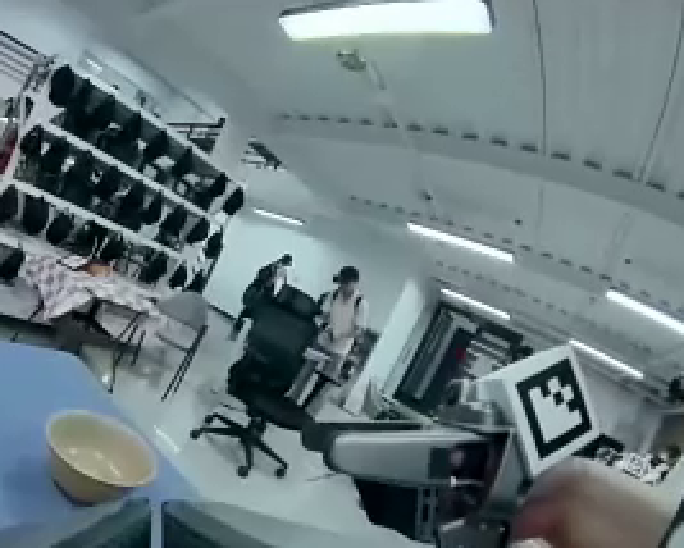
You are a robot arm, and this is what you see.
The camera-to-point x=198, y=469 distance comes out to 1.90 m.
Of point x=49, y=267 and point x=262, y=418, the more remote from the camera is point x=262, y=418.
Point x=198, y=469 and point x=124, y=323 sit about 1.05 m from each other.
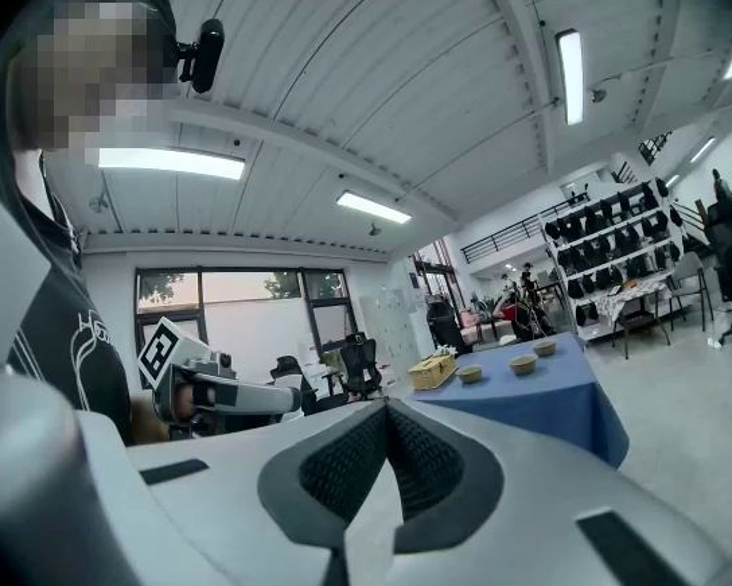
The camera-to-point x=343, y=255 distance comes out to 4.19 m.
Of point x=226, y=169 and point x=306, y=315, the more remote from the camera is point x=306, y=315.
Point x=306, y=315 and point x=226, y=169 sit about 2.73 m from each other.
